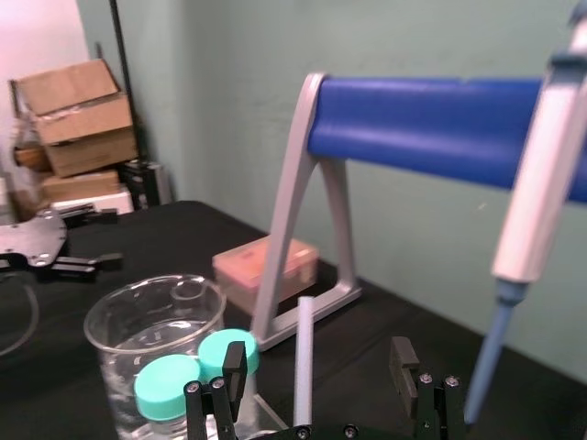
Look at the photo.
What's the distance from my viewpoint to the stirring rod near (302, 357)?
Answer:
6.6 inches
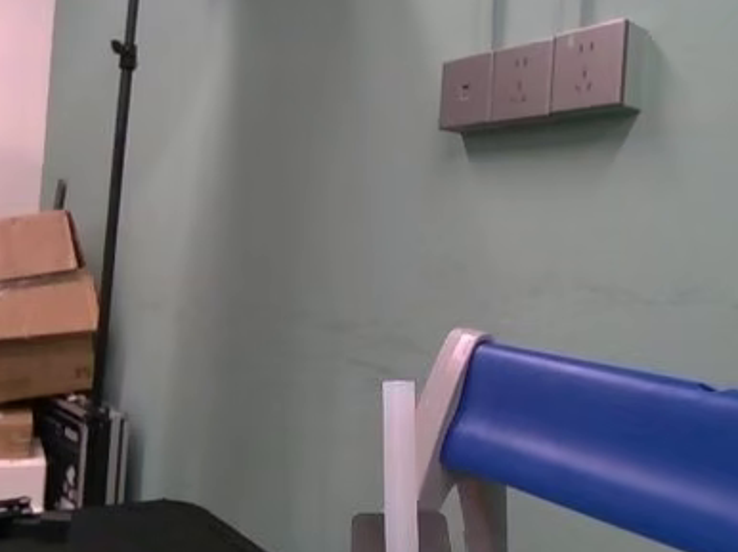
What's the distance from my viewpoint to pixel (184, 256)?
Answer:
64.3 inches
